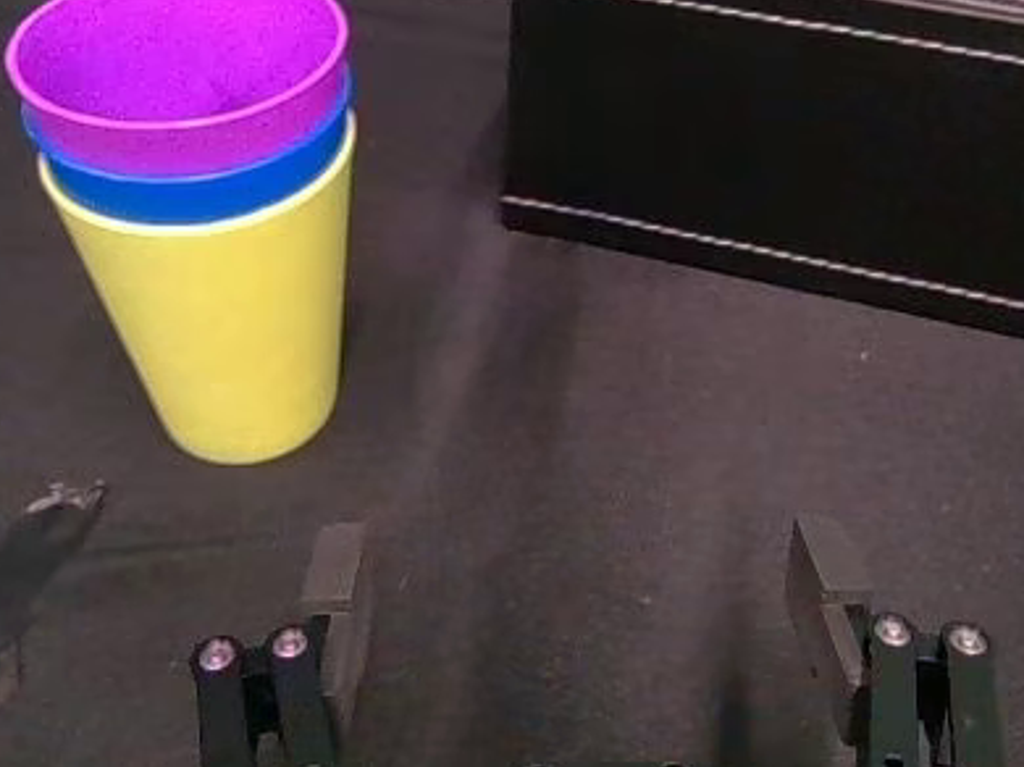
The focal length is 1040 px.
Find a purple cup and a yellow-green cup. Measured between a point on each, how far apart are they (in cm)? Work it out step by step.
Purple cup: pixel (185, 69), depth ~ 23.0 cm
Yellow-green cup: pixel (221, 308), depth ~ 20.9 cm
Offset across the image ~ 5.3 cm
Depth offset = 23.0 - 20.9 = 2.1 cm
Total distance = sqrt(offset across the image**2 + depth offset**2) = sqrt(5.3**2 + 2.1**2) = 5.7 cm
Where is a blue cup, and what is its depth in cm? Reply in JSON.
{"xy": [145, 200], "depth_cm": 18.7}
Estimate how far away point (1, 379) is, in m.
0.27
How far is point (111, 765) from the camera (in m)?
0.20
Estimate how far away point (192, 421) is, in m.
0.24
